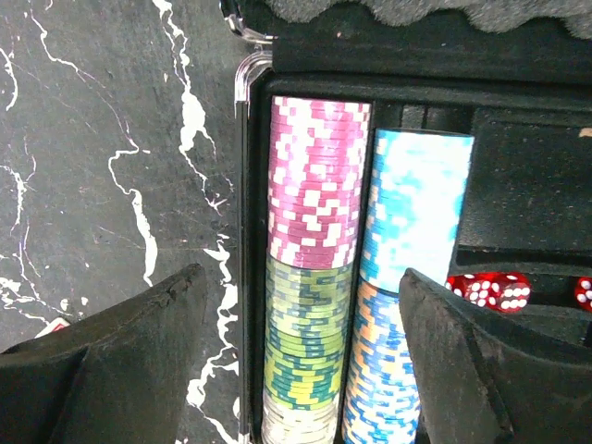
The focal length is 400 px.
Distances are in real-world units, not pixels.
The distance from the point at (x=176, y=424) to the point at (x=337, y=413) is 4.4in.
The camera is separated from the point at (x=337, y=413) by 8.1in.
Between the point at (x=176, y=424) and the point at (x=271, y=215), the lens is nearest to the point at (x=176, y=424).
